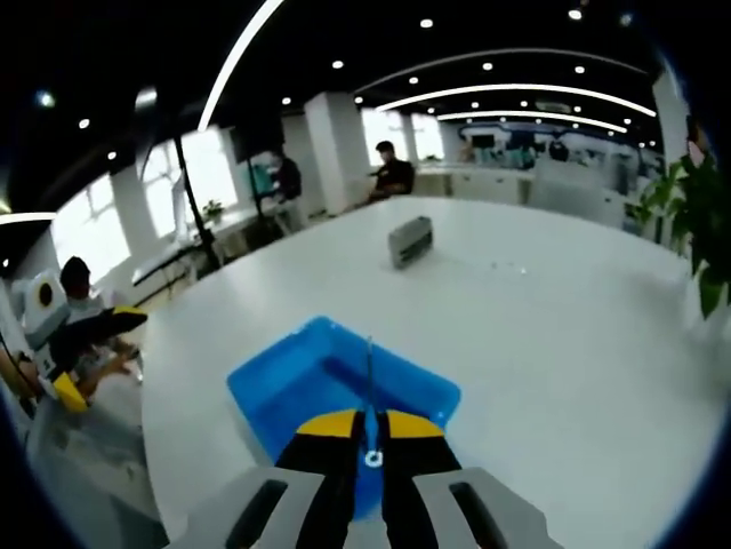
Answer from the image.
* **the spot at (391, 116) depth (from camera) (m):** 4.405
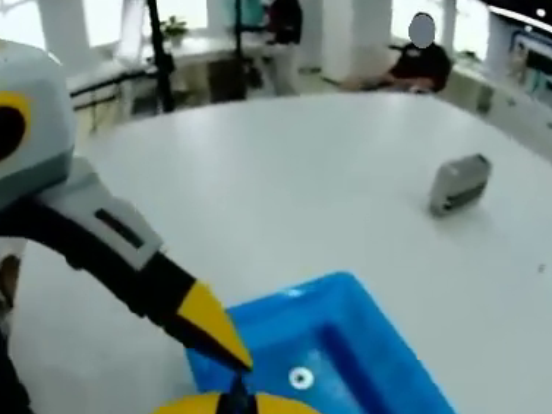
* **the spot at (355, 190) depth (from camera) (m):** 0.403
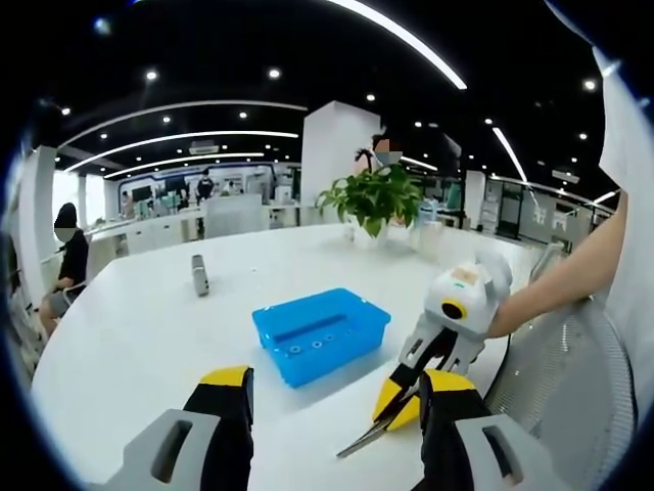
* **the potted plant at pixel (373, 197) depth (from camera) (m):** 0.672
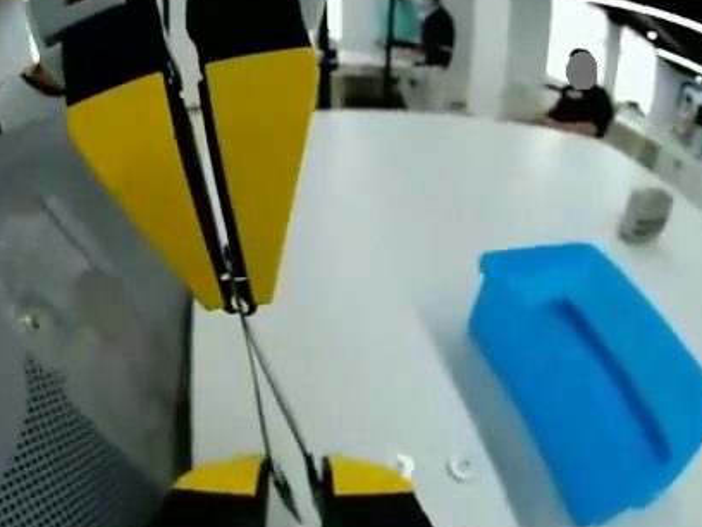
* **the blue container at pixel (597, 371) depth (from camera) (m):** 0.206
